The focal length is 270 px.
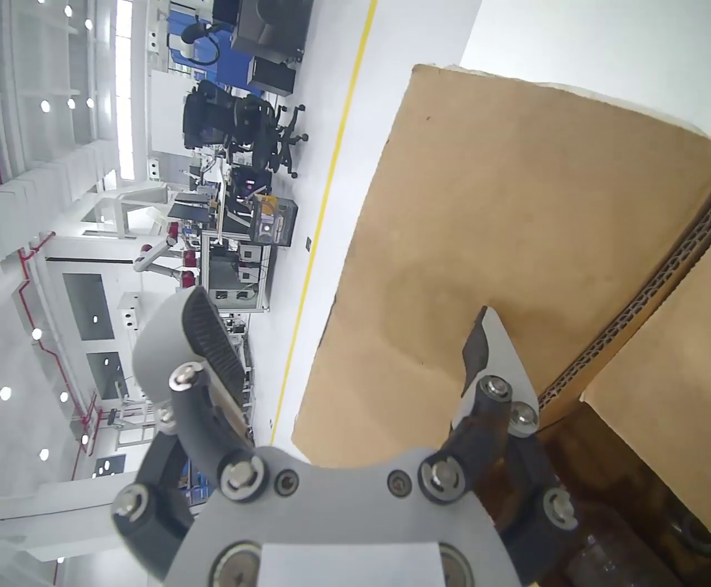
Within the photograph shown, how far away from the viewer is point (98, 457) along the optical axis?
4989 millimetres

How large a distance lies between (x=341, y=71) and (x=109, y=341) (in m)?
7.124

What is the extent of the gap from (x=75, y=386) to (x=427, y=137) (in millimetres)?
8043

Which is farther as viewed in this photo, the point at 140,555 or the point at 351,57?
the point at 351,57

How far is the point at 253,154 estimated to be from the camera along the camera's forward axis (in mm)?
2830

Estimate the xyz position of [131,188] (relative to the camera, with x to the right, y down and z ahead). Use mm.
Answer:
(-5015, -2514, 5953)

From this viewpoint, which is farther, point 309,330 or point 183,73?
point 183,73

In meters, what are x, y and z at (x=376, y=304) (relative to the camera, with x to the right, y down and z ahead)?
(0.018, 0.005, 0.156)

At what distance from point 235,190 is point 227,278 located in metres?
1.166

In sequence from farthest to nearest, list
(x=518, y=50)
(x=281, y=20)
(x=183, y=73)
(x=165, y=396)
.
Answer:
(x=183, y=73)
(x=281, y=20)
(x=518, y=50)
(x=165, y=396)

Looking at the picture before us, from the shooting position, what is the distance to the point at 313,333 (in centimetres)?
239.1

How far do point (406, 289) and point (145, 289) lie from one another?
6.966m

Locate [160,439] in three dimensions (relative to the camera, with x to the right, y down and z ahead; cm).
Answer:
(-5.4, 4.2, 7.5)

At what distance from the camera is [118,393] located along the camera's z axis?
6166 millimetres

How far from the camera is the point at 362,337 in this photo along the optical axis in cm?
16.1

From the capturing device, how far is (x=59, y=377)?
5036mm

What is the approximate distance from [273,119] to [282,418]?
11.007ft

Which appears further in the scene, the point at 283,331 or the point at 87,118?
the point at 87,118

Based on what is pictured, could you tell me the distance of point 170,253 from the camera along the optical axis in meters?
3.816

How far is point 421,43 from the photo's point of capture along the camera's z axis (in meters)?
1.241

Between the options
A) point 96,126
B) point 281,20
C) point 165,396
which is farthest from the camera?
point 96,126

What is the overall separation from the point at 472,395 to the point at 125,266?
22.948 ft

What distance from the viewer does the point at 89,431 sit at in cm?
541.1
